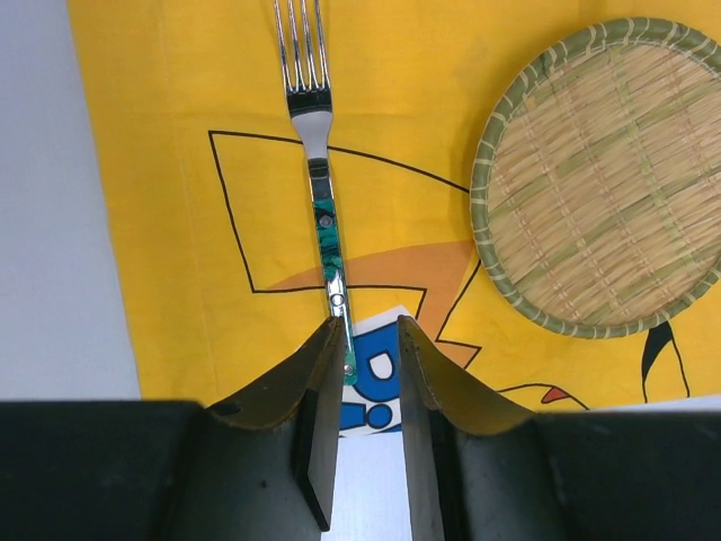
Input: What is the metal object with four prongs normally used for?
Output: Picking up and eating food.
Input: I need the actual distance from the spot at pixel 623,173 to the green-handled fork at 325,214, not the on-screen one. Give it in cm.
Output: Just about 17.8 cm.
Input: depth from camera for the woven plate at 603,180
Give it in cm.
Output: Somewhere near 25.9 cm.
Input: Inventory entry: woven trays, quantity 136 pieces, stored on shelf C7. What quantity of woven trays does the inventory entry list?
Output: The entry lists 136 pieces.
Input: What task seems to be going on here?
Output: The gripper seems to be lined up to pick up the fork by the end of its handle.
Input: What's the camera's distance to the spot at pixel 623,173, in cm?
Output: Roughly 25.9 cm from the viewpoint.
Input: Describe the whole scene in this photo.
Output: A fork with a green patterned handle and a round woven tray lie on a yellow cloth printed with a cartoon design. The cloth is on a pale surface. The two dark jaws of a gripper reach in from the bottom of the view.
